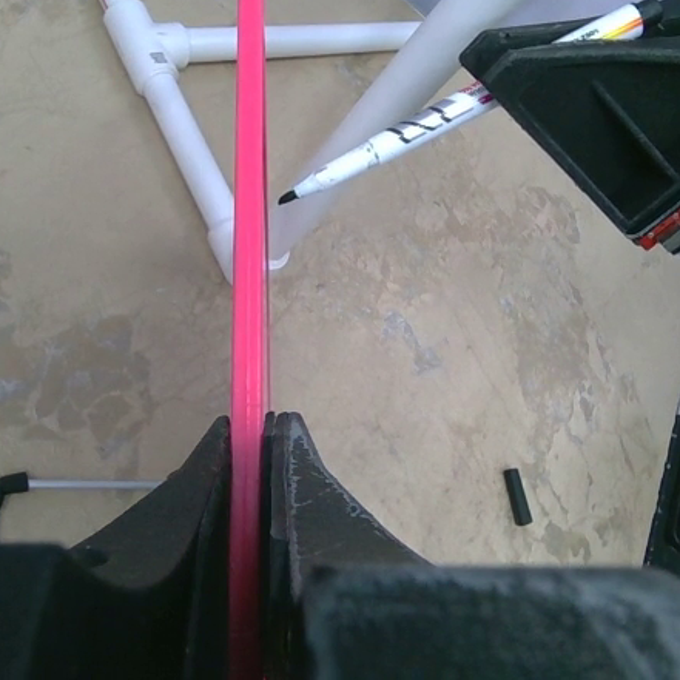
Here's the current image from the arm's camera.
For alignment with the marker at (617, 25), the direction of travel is right.
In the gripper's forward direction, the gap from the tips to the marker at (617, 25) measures 12 cm.
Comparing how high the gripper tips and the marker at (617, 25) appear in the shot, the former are lower.
